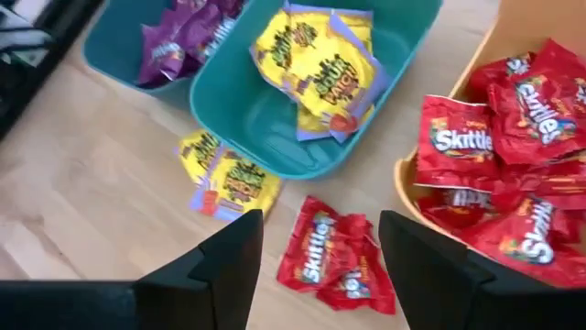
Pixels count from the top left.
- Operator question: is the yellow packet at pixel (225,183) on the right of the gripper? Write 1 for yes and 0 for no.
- 0
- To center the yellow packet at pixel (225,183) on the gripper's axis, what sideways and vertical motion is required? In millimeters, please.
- left: 79 mm / down: 65 mm
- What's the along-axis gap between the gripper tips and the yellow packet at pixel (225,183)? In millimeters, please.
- 177 mm
